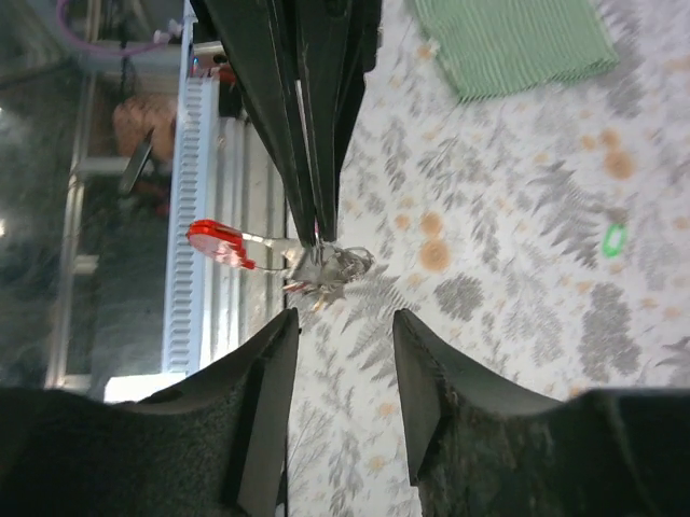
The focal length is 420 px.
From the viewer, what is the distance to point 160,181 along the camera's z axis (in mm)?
493

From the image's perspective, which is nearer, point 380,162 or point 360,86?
point 360,86

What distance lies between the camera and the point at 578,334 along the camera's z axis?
0.532m

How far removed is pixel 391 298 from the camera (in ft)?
1.659

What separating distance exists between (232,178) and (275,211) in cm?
6.6

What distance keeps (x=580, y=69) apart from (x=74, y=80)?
673 millimetres

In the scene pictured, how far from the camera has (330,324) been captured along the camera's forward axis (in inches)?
19.24

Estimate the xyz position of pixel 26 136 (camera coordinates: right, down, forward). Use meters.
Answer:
(-0.372, -0.147, 0.482)

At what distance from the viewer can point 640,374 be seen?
534mm

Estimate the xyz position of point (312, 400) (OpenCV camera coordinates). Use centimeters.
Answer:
(-4.1, 15.2, 46.9)

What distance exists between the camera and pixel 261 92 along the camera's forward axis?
132 mm

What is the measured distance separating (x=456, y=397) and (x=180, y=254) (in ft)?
1.503

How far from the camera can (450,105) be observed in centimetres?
57.3

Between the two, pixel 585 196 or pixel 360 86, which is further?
pixel 585 196

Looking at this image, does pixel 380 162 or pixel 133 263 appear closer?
pixel 133 263

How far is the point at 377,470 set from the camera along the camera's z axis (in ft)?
1.520

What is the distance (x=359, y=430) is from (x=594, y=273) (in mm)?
368
